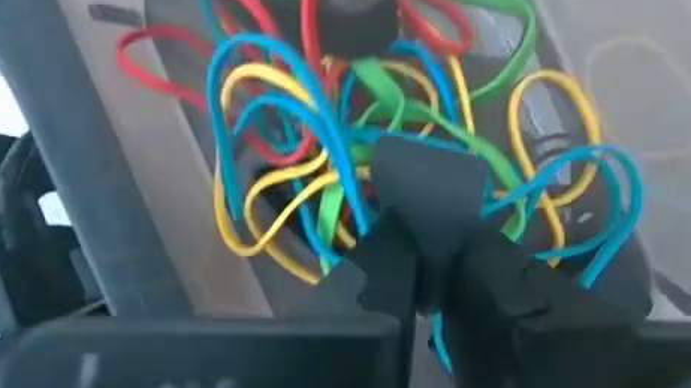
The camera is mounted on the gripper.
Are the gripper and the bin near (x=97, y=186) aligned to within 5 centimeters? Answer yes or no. no
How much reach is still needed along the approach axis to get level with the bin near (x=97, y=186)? 2.4 inches
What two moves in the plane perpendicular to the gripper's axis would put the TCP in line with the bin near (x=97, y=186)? left 4.4 inches / down 0.8 inches
